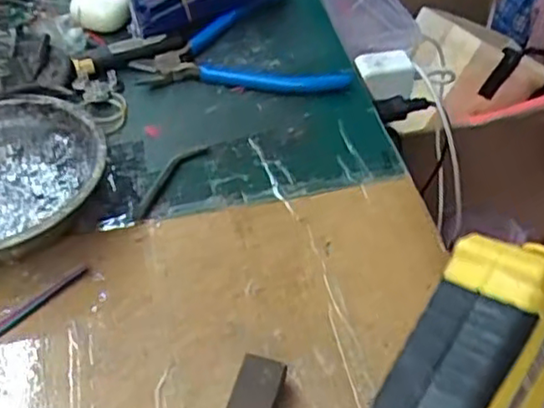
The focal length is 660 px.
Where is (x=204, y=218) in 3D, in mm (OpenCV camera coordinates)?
(-39, 9, 379)

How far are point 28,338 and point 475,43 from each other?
865 mm

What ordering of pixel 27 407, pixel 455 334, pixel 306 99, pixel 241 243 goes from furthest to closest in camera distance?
pixel 306 99
pixel 241 243
pixel 27 407
pixel 455 334

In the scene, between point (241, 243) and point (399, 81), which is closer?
point (241, 243)

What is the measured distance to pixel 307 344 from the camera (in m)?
0.321

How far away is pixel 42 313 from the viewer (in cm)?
33.4

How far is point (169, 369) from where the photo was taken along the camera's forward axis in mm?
312

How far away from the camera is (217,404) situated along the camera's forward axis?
29.9 centimetres

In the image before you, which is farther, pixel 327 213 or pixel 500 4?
pixel 500 4

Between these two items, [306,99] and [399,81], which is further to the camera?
[399,81]

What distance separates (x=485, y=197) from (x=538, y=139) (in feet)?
0.358

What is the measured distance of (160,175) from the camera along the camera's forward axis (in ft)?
1.328

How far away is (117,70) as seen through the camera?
0.469 meters

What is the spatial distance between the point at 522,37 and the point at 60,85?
90.6 centimetres

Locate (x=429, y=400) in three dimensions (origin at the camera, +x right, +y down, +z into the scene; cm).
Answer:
(3.8, 4.8, 16.0)

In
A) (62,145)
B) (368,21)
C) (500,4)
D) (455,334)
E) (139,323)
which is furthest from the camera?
(500,4)

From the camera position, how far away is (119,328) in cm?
32.8

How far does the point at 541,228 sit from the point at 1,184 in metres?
0.871

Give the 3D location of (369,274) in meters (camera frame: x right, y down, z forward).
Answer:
(0.052, 0.038, 0.350)

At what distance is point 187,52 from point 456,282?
0.351m

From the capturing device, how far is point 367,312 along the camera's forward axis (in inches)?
13.09

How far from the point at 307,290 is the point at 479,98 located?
74.6 cm

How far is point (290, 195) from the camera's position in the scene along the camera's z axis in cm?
39.3
